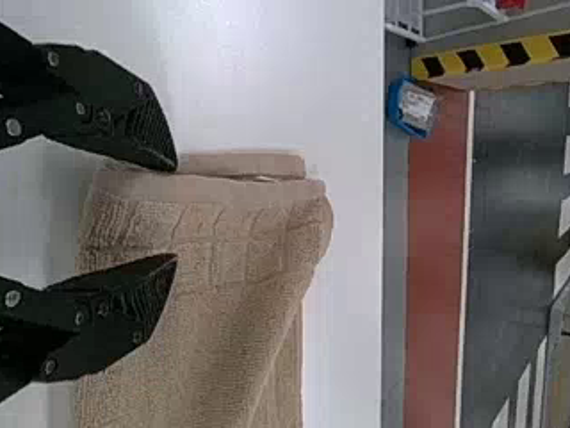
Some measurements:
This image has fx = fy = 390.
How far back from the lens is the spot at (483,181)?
Around 2.93 m.
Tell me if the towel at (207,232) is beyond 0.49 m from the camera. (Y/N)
N.
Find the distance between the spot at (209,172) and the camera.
Around 0.25 m.
